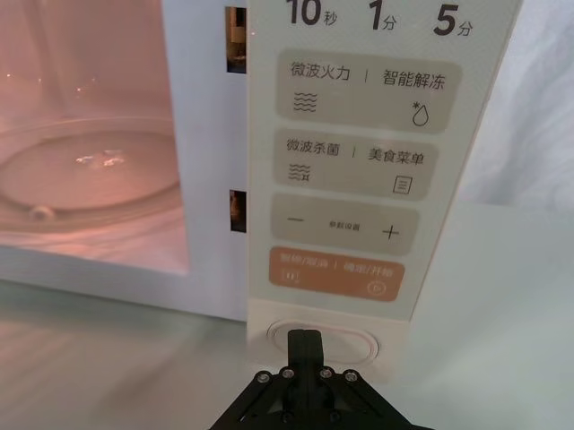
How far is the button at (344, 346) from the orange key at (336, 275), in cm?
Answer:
4.7 centimetres
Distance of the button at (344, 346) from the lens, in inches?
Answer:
7.1 inches
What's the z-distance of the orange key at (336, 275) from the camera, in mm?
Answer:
156 millimetres
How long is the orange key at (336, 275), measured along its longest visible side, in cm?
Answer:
5.8 centimetres
